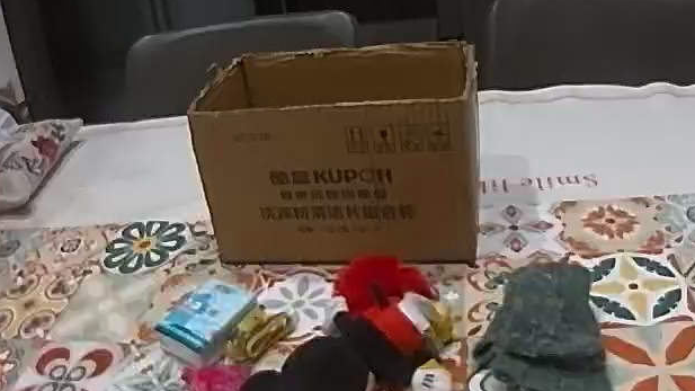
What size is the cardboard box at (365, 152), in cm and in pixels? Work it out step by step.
Physical size ≈ 23.5 cm
Edges: (195, 154), (477, 152)
Apparent size = √((477 - 195)² + (154 - 152)²) = 282 px
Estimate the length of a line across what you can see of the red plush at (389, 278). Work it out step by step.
Physical size ≈ 6.2 cm
Edges: (336, 291), (419, 272)
Apparent size = √((419 - 336)² + (291 - 272)²) = 85 px
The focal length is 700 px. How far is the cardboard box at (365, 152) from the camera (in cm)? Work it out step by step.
Distance = focal length × physical size / apparent size = 700 × 23.5 / 282 = 58.3 cm
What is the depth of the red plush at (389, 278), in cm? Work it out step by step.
Distance = focal length × physical size / apparent size = 700 × 6.2 / 85 = 51.1 cm
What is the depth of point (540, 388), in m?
0.432
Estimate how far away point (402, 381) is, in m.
0.437
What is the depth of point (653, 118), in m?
0.827
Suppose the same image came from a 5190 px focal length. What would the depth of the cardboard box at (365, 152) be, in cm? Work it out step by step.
Distance = focal length × physical size / apparent size = 5190 × 23.5 / 282 = 432.5 cm
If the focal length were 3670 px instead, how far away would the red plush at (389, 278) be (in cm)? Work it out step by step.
Distance = focal length × physical size / apparent size = 3670 × 6.2 / 85 = 267.7 cm
